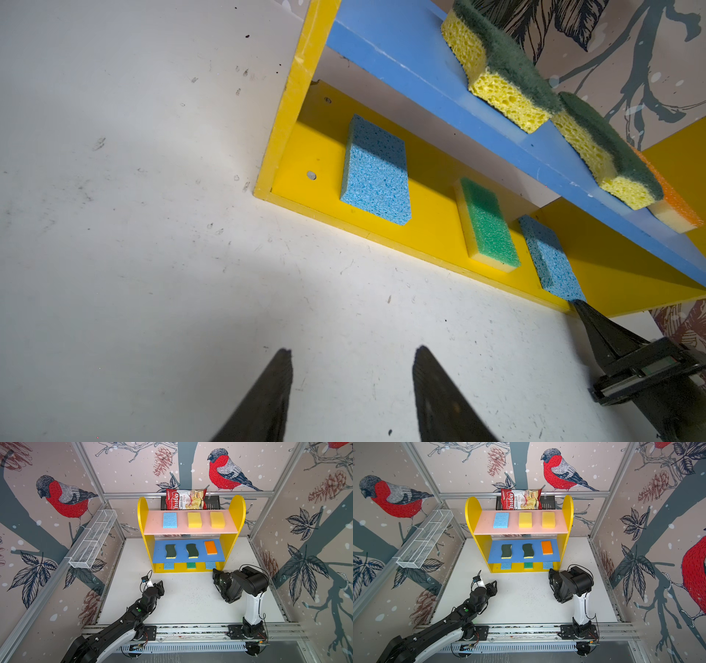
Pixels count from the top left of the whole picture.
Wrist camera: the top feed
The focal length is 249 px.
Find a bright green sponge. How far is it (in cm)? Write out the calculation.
Location: (491, 226)
Edge pixels: (465, 176), (498, 269)
Size in pixels = √((498 - 465)² + (269 - 176)²) = 99 px
Real size ≈ 12.3 cm
Distance from the camera = focal length · real size / size in pixels = 249 · 12.3 / 99 = 30.9 cm
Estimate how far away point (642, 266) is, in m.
0.34
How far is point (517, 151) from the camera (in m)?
0.16
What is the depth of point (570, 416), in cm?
26.6
